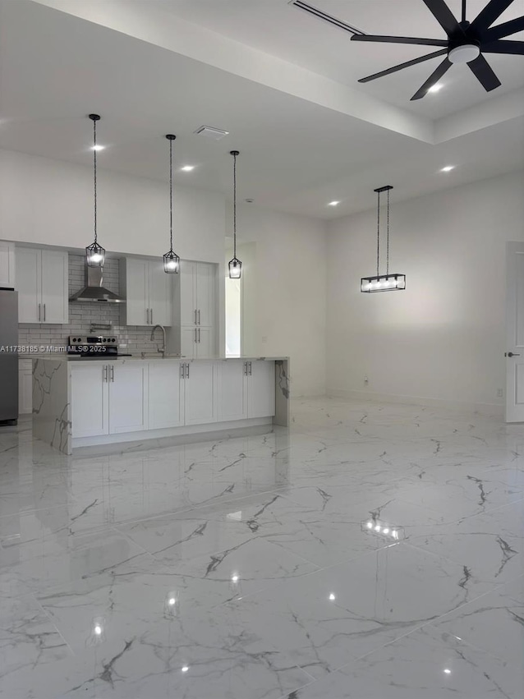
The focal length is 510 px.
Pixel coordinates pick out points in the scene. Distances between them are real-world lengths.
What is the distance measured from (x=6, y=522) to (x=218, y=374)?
10.1 feet

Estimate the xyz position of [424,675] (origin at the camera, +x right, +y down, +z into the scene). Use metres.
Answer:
(0.52, 1.04, 1.63)

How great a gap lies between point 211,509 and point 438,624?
5.36 feet

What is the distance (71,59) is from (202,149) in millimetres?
2153

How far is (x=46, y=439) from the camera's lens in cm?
534

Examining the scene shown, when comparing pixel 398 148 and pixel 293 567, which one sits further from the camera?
pixel 398 148

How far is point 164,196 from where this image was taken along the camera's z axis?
7449mm

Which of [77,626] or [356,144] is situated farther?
[356,144]

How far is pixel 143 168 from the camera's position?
22.6 ft

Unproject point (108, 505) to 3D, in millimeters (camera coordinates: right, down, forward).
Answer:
(-989, 1007, 3312)

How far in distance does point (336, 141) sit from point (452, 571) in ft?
16.5

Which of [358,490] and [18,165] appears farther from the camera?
[18,165]

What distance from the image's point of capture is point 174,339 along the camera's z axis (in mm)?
7887

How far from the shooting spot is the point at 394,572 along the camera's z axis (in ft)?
7.68

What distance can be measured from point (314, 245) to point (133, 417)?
591 cm

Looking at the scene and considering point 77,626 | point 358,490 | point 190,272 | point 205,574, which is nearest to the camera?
point 77,626

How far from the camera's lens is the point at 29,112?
5192mm

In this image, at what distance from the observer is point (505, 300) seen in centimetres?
677

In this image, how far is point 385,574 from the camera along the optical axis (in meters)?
2.32

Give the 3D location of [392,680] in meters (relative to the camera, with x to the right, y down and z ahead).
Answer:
(0.41, 1.04, 1.61)

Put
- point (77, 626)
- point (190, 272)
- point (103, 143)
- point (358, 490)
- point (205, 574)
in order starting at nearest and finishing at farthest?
1. point (77, 626)
2. point (205, 574)
3. point (358, 490)
4. point (103, 143)
5. point (190, 272)

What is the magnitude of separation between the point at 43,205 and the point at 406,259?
5.57 metres

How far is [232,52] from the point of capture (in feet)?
14.8
